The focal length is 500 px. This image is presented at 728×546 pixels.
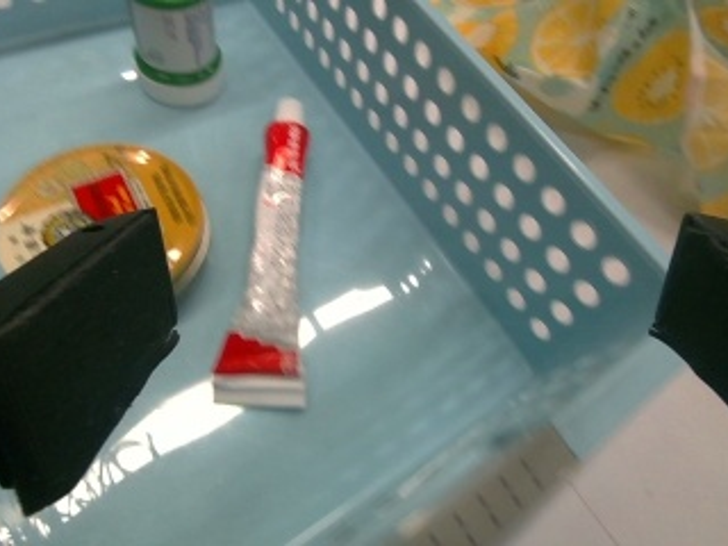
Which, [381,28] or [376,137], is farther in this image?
[376,137]

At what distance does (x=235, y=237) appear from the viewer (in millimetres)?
212

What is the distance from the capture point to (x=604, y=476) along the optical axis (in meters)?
0.190

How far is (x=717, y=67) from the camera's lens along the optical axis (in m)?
0.218

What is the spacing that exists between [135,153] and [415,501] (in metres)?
0.167

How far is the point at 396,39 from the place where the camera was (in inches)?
7.60

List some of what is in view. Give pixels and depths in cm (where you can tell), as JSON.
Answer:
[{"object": "tube", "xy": [267, 258], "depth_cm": 19.1}, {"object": "small green-capped bottle", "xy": [176, 44], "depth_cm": 21.2}, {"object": "round yellow tin", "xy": [105, 205]}]

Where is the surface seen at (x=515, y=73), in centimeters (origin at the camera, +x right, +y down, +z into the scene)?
(8.0, -10.5, 25.7)

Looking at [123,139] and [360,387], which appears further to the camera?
[123,139]

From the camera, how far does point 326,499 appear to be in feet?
0.560

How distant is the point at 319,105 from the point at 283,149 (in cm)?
5.4

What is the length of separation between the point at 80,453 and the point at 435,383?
0.147m

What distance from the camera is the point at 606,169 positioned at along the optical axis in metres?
0.268

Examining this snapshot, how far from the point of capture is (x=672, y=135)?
240 mm

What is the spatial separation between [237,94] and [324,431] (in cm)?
17.0

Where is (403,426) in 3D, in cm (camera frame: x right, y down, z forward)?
(1.5, 5.8, 18.6)

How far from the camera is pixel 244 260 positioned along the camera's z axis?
208mm
